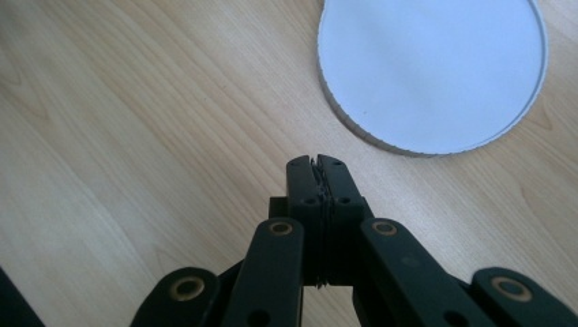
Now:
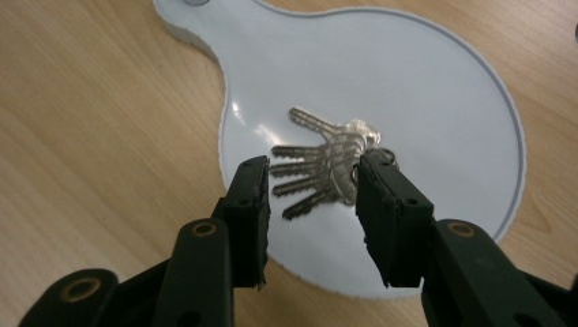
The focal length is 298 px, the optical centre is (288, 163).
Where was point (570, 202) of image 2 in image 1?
[570, 110]
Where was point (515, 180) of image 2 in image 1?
[533, 88]
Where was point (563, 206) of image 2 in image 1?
[564, 113]
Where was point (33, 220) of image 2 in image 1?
[173, 82]
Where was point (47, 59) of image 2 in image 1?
out of view
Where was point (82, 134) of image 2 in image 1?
[208, 23]
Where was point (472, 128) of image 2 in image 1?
[508, 47]
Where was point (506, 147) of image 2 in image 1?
[531, 64]
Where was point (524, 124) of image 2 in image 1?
[549, 50]
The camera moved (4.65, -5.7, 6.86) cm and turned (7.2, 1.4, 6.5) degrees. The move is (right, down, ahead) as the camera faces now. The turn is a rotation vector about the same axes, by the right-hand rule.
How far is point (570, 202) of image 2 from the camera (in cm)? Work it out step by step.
Match in image 1: (570, 110)
Lens distortion: small
Without the rotation = (570, 110) rotated by (-7.2, -1.4, -6.5) degrees = (546, 119)
Parallax in y = 119 - 202 = -83 px
Pixels from centre = 119 - 163 = -44 px
Depth = (focal length * move down - pixels from centre * move ahead) / parallax = (298 * (-5.7) - (-44) * 6.86) / (-83) = (-1698.6 - (-301.84)) / (-83) = -1396.76 / (-83) = 16.8 cm
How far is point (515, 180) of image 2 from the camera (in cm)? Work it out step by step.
Match in image 1: (533, 88)
Lens distortion: small
Without the rotation = (533, 88) rotated by (-7.2, -1.4, -6.5) degrees = (507, 102)
Parallax in y = 102 - 180 = -78 px
Pixels from centre = 102 - 163 = -61 px
Depth = (focal length * move down - pixels from centre * move ahead) / parallax = (298 * (-5.7) - (-61) * 6.86) / (-78) = (-1698.6 - (-418.46)) / (-78) = -1280.14 / (-78) = 16.4 cm
